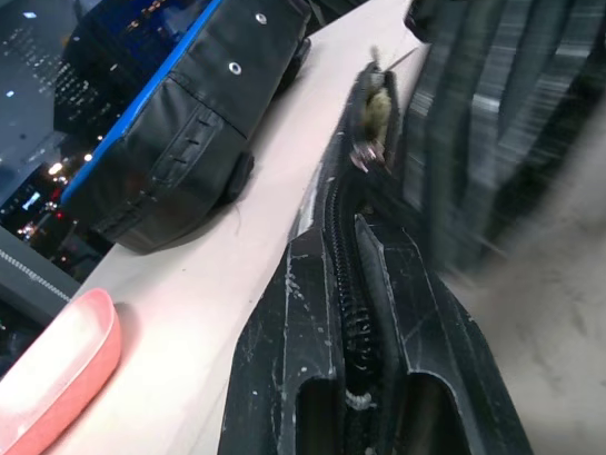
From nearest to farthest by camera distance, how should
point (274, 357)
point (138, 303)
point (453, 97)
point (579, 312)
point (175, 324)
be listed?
point (274, 357) < point (453, 97) < point (579, 312) < point (175, 324) < point (138, 303)

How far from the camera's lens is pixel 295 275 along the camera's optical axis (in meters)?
0.070

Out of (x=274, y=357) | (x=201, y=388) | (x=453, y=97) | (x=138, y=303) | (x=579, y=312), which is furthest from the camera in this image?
(x=138, y=303)

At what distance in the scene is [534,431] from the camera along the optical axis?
12.8cm

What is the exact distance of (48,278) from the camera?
851mm

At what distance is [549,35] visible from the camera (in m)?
0.074

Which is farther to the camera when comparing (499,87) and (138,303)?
(138,303)

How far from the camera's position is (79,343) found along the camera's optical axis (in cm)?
39.8

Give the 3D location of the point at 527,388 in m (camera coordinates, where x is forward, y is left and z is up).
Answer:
(0.137, -0.070, -0.050)

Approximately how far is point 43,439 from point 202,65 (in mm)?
334

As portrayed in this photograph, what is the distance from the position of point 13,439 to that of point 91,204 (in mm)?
210

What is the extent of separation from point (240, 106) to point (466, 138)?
0.377 meters

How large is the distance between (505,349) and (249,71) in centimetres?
38.0

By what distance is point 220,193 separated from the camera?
40.3cm

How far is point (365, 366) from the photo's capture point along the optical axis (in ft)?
0.214

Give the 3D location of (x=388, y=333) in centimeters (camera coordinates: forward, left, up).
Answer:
(6.3, -1.2, -1.5)

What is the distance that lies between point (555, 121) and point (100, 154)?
370mm

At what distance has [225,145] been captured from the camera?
0.407 metres

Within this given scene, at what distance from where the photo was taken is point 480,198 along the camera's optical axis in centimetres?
8.2

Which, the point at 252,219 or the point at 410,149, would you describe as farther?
the point at 252,219

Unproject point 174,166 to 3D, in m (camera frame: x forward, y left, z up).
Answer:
(0.378, 0.111, 0.052)

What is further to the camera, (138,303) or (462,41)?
(138,303)

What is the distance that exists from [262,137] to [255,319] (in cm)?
45.8
